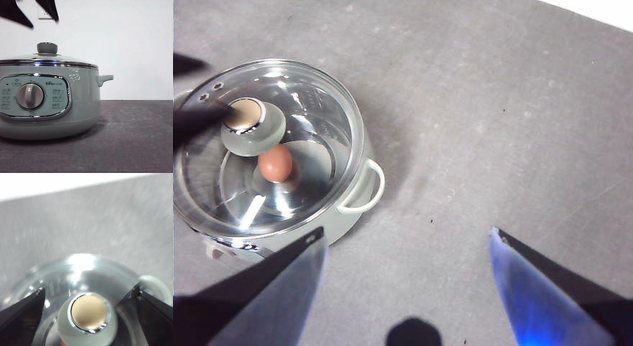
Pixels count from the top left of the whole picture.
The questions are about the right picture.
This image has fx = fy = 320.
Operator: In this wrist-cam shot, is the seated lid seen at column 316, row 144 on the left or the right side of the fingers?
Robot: Left.
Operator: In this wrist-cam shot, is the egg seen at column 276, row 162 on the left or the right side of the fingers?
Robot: Left.
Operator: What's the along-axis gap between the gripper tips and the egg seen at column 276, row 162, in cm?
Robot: 28.7 cm.
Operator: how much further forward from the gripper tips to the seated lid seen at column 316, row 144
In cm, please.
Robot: 37.5 cm.
